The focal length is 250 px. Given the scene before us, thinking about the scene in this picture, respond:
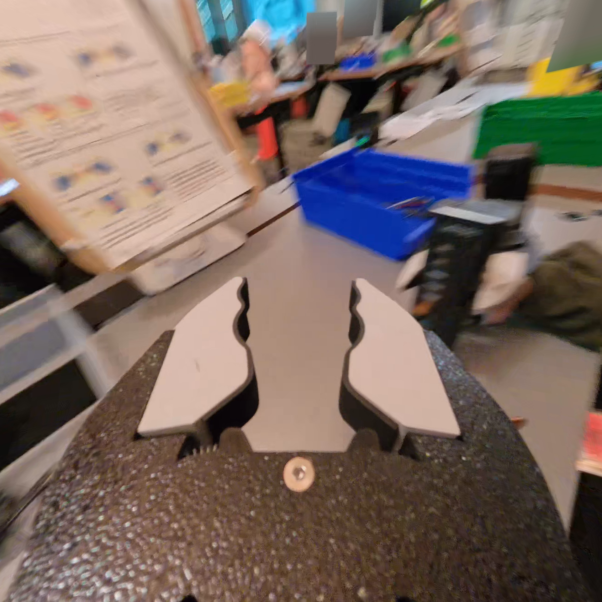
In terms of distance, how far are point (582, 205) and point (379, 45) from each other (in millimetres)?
3678

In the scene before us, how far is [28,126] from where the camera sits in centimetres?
31.5

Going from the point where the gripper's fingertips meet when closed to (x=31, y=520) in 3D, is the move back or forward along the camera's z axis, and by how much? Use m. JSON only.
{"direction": "forward", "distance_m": 0.106}

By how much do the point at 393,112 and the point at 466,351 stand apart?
4489 millimetres

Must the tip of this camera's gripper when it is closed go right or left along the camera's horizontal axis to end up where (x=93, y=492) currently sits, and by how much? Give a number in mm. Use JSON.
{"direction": "left", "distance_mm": 41}

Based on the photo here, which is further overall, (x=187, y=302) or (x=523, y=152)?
(x=187, y=302)

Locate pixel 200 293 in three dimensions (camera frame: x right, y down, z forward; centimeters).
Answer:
(-18.4, -1.3, 46.1)

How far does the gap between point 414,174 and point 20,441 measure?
740mm

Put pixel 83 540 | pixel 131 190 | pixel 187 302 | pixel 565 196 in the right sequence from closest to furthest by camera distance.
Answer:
pixel 83 540
pixel 131 190
pixel 187 302
pixel 565 196

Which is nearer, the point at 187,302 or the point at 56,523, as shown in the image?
the point at 56,523

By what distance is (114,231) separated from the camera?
36.1cm

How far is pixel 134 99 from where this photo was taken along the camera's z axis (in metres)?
0.382

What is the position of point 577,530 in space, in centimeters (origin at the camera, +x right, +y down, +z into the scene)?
(24.3, 20.3, 22.2)

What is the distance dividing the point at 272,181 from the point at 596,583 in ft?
9.639

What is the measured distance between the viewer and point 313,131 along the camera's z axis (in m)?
4.065

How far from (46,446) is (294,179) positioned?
21.96 inches

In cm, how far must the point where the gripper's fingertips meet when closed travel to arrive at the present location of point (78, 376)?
32.1

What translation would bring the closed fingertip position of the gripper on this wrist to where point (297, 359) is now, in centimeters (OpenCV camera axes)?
(-0.4, 8.9, 19.4)

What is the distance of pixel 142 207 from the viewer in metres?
0.384

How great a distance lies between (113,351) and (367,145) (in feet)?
3.001

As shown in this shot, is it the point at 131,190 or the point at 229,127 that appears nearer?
the point at 131,190

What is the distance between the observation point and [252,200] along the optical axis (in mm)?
505

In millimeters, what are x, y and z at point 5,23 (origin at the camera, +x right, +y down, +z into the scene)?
(-361, -339, 309)

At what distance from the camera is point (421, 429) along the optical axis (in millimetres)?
61

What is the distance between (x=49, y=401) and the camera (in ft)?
0.948

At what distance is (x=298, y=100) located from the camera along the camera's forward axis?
16.065 feet

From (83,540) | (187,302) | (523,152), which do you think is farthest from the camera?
(187,302)
